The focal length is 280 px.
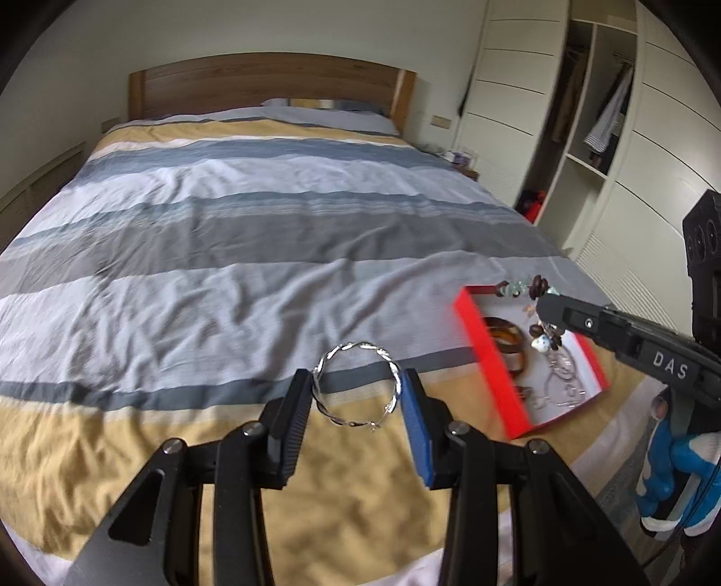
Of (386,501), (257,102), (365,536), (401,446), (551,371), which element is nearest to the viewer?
(365,536)

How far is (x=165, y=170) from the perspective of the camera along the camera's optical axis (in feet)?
2.040

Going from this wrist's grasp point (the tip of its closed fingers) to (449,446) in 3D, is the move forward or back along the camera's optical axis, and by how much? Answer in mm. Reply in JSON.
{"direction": "back", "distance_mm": 58}

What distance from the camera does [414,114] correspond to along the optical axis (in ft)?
5.355

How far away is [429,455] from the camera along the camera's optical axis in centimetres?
7.1

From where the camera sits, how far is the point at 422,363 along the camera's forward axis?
29.7 centimetres

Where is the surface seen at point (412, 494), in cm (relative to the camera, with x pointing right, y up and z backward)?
(4.7, -16.1, -19.0)

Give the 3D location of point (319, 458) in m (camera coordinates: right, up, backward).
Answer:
(-0.031, -0.128, -0.203)

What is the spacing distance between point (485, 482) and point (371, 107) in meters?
1.863

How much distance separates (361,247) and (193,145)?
3.151 ft

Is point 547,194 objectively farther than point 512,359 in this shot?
Yes

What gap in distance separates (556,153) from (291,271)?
176.0 centimetres

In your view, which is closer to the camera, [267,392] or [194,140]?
[267,392]

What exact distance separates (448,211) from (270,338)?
546mm

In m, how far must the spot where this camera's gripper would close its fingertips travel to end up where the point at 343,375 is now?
0.142

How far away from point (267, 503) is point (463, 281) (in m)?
0.394

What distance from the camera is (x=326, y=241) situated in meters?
0.437

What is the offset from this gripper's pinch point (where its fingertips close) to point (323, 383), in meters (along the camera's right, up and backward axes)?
(-0.032, -0.041, -0.126)

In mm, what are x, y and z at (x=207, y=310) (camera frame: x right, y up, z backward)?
(-172, -8, -287)

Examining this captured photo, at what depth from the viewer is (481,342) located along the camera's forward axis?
0.311 metres

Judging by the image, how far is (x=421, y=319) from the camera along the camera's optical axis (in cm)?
34.7

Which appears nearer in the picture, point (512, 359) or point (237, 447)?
point (237, 447)

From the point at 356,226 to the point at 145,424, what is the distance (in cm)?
44.0

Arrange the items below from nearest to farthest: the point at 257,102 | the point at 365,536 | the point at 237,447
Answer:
1. the point at 237,447
2. the point at 365,536
3. the point at 257,102

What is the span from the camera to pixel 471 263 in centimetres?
45.0

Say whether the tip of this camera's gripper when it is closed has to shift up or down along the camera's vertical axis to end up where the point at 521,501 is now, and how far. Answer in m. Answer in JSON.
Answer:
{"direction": "down", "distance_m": 0.020}

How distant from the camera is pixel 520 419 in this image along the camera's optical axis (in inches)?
9.20
